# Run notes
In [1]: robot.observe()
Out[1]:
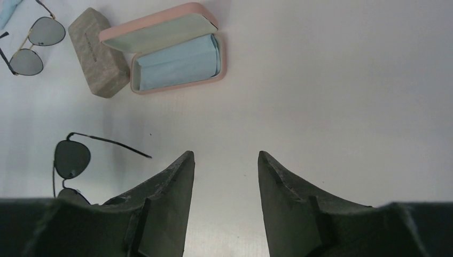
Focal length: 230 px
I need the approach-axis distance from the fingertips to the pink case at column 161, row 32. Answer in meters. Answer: about 0.211 m
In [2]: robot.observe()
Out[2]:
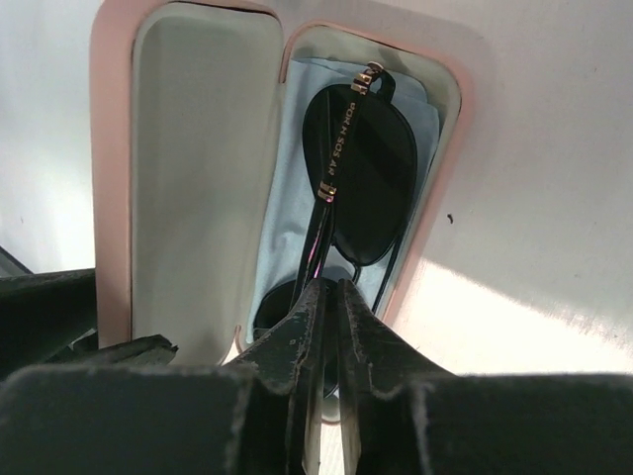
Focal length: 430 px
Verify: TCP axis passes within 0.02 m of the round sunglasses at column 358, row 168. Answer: no
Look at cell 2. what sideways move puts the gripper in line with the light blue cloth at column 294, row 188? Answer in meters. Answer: left: 0.015 m
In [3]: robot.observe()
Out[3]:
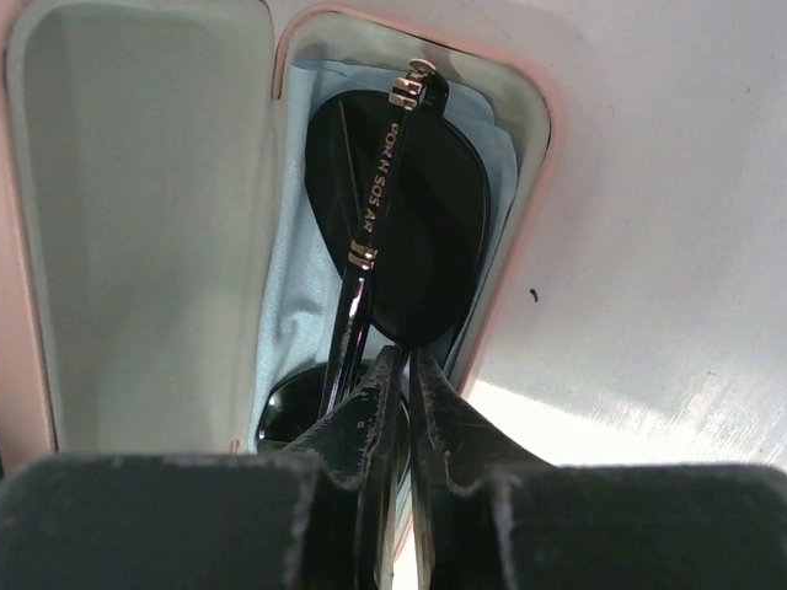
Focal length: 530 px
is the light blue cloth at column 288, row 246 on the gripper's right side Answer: no
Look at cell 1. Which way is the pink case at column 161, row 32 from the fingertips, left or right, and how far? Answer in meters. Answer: left: 0.087 m
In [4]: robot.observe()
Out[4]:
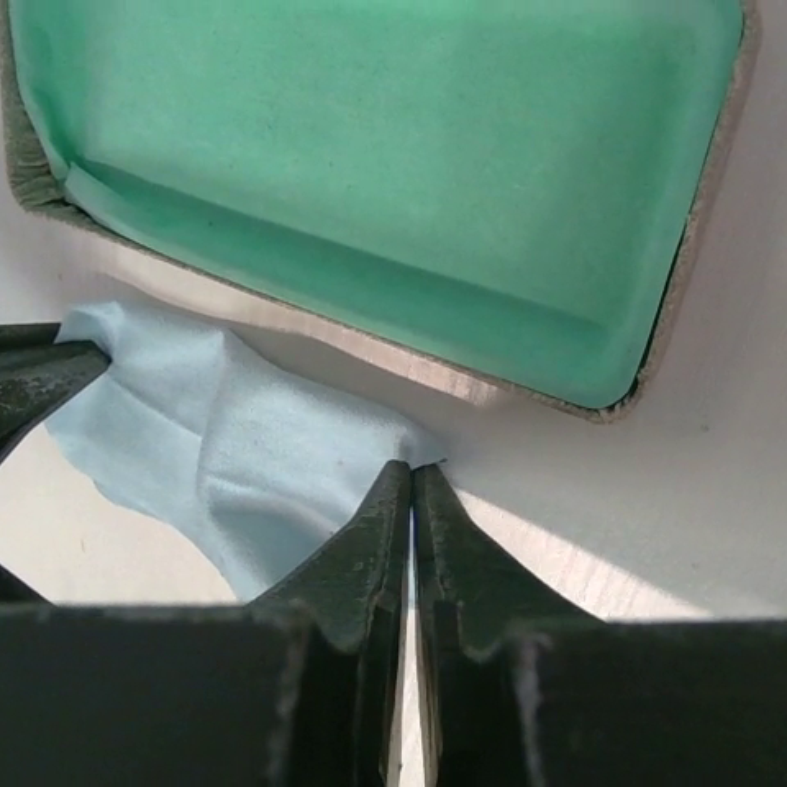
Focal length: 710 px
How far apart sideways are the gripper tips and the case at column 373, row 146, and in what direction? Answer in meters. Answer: left: 0.007 m
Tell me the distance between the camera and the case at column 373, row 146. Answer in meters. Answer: about 0.138 m
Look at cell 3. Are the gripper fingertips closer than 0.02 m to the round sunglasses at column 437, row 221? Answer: no
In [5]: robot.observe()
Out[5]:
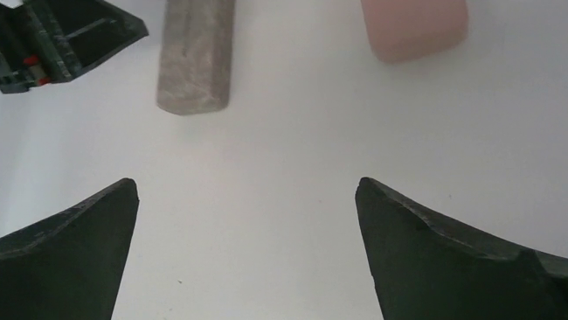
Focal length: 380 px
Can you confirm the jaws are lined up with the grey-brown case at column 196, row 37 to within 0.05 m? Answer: no
